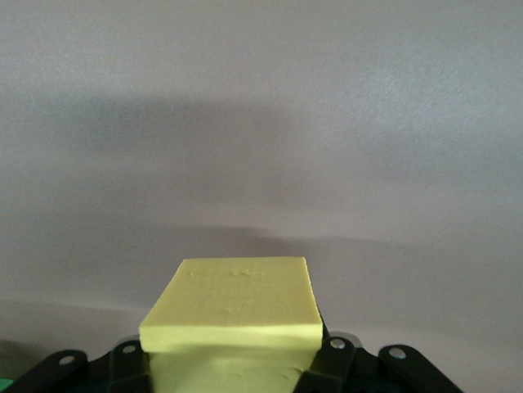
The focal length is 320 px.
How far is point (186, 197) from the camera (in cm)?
20.5
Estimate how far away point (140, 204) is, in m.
0.208
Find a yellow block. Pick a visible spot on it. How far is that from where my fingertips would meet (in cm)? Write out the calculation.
Where the fingertips would meet: at (242, 313), depth ≈ 16.4 cm
Yellow block: at (233, 327), depth ≈ 10.1 cm
Ahead = object depth - fingertip depth = 10.1 - 16.4 = -6.3 cm
Right of the fingertips ≈ 0.1 cm
Down from the fingertips ≈ -1.8 cm
Distance = √(ahead² + right² + down²) = √((-6.3)² + 0.1² + (-1.8)²) = 6.6 cm
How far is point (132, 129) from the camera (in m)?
0.196
